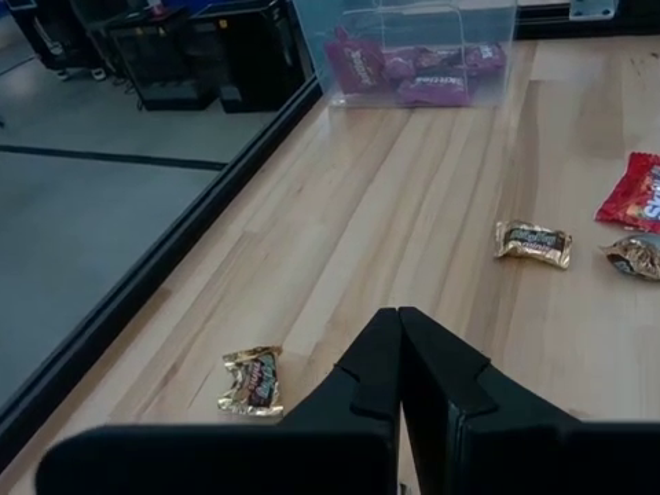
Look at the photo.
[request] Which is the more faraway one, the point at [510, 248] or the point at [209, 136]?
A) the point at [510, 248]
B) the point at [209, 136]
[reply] B
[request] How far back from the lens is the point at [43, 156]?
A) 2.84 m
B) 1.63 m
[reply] A
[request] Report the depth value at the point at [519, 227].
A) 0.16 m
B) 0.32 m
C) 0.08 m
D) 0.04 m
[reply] B
